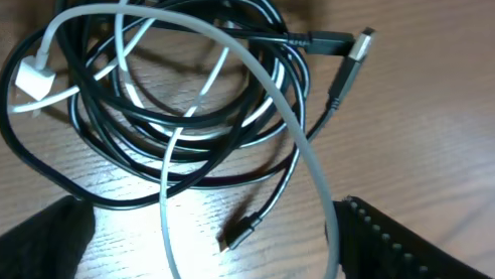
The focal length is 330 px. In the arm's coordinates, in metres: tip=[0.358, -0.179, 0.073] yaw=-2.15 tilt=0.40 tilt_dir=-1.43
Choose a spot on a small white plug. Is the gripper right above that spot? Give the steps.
Small white plug: at (34, 80)
Spot straight below the gripper: (167, 141)
Offset right in the picture ≈ -0.057 m
Offset up in the picture ≈ 0.032 m
Picture right, in the arm's axes = (cos(yaw), sin(yaw)) = (cos(-2.15), sin(-2.15)) = (-0.547, -0.837)
Picture up, in the arm's axes = (-sin(yaw), cos(yaw)) = (0.837, -0.547)
Move = offset right × picture right + offset up × picture up = -0.057 × (-0.547, -0.837) + 0.032 × (0.837, -0.547) = (0.058, 0.030) m
Goal = tip + move = (0.358, -0.179) + (0.058, 0.030) = (0.416, -0.149) m
Length of the move = √(0.058² + 0.030²) = 0.065 m
Lined up (within 0.02 m)? 0.065 ≥ 0.02, so no
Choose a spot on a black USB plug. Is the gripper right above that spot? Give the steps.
Black USB plug: at (354, 59)
Spot straight below the gripper: (167, 141)
Offset right in the picture ≈ 0.089 m
Offset up in the picture ≈ 0.041 m
Picture right, in the arm's axes = (cos(yaw), sin(yaw)) = (cos(-2.15), sin(-2.15)) = (-0.547, -0.837)
Picture up, in the arm's axes = (-sin(yaw), cos(yaw)) = (0.837, -0.547)
Move = offset right × picture right + offset up × picture up = 0.089 × (-0.547, -0.837) + 0.041 × (0.837, -0.547) = (-0.014, -0.097) m
Goal = tip + move = (0.358, -0.179) + (-0.014, -0.097) = (0.344, -0.276) m
Length of the move = √((-0.014)² + (-0.097)²) = 0.098 m
Lined up (within 0.02 m)? 0.098 ≥ 0.02, so no
